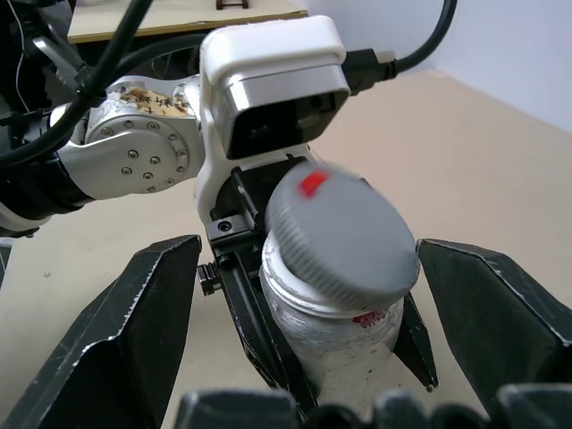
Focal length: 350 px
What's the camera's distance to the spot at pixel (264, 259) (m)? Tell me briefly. The camera is separated from the spot at pixel (264, 259) by 0.103 meters.
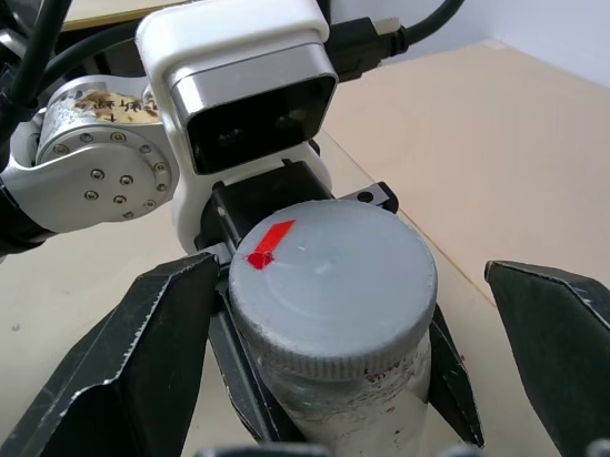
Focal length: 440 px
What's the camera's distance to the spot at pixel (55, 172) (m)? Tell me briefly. The camera is separated from the spot at pixel (55, 172) by 0.181 meters.
